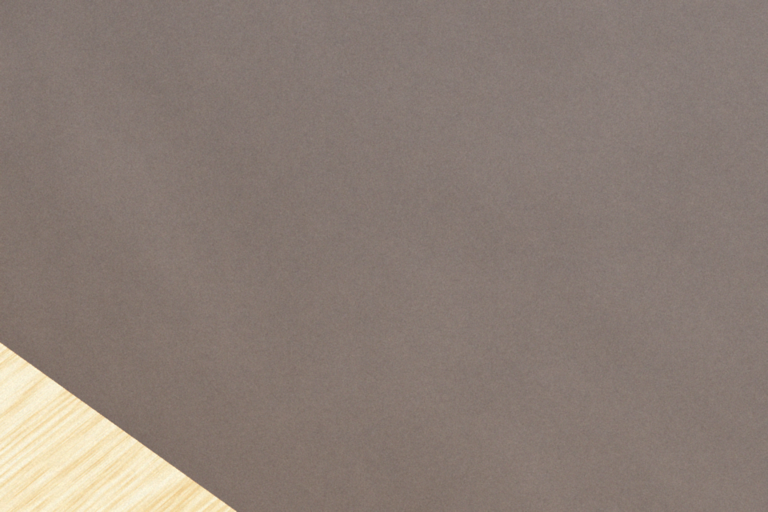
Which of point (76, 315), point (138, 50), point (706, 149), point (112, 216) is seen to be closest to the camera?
point (706, 149)

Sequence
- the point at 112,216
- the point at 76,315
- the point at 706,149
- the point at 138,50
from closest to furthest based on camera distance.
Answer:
the point at 706,149 < the point at 138,50 < the point at 112,216 < the point at 76,315

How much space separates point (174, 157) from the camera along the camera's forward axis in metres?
0.32

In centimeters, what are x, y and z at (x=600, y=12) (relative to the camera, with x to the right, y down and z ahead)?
(3.0, -3.4, 22.0)

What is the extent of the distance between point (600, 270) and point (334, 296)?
7.0cm

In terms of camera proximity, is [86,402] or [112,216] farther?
[86,402]

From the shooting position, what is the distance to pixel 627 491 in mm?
273

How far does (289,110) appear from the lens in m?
0.28

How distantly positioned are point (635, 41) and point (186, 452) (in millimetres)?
200

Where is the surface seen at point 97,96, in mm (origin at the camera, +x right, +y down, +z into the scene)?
(-59, -33, 324)

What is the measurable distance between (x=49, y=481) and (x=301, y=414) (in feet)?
0.28

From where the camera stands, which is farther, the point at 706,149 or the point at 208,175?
the point at 208,175

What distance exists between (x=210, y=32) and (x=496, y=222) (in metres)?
0.07

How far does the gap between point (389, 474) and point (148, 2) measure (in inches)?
4.19

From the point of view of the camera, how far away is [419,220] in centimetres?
27.2

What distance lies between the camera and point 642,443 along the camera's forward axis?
263 mm

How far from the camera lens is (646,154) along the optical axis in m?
0.23

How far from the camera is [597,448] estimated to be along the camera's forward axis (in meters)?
0.27

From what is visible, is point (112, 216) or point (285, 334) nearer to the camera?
point (285, 334)

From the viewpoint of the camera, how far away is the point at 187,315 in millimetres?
346

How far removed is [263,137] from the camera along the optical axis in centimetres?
29.1

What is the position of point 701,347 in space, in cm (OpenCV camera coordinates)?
(4.8, 1.4, 24.1)
